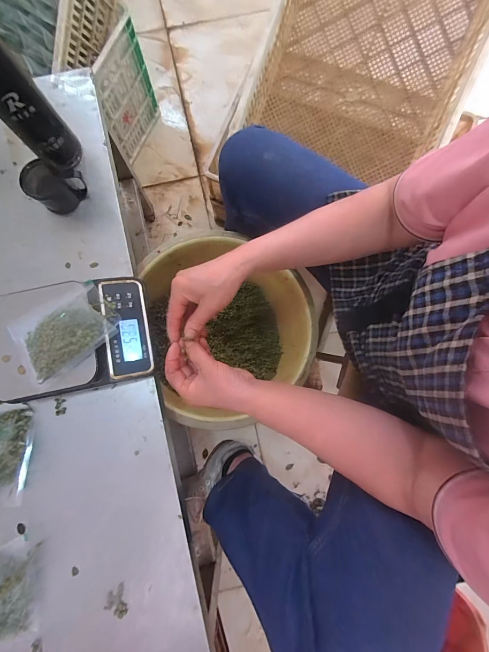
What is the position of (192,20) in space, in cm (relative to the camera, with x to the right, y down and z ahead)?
(-19.8, -115.8, 113.9)

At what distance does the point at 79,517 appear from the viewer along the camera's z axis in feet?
1.400

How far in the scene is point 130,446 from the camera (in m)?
0.440

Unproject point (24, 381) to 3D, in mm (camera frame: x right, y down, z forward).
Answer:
(-292, 74, 400)

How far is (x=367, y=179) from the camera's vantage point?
804 mm

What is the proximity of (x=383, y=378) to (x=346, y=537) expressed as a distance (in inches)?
7.68

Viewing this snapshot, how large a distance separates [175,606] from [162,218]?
3.133ft

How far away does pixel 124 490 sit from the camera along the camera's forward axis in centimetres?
43.5

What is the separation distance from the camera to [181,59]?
3.635 ft

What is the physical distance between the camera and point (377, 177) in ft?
2.625

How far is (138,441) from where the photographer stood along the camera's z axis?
0.442 metres

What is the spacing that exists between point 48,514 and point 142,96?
112.6 cm

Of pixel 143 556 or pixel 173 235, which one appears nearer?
pixel 143 556

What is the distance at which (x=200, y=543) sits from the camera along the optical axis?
63.6cm

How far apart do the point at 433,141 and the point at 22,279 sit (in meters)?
0.870

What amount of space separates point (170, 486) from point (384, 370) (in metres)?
0.344

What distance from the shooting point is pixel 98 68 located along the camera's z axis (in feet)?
2.459

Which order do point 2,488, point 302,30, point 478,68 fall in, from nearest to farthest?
point 2,488
point 478,68
point 302,30

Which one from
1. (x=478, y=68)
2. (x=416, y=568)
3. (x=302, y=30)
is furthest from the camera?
(x=302, y=30)

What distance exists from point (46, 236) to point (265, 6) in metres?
1.308

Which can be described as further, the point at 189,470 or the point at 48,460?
the point at 189,470

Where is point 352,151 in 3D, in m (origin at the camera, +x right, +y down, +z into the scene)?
(0.290, -0.467, 0.805)

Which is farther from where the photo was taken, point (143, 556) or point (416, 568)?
point (143, 556)
